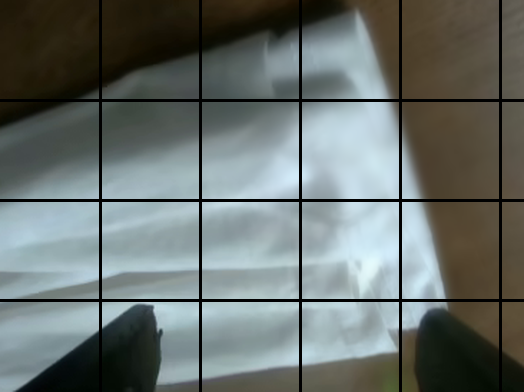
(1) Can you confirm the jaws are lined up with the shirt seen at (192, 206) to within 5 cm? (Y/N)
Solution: Y
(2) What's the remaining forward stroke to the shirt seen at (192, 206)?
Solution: 6.4 cm
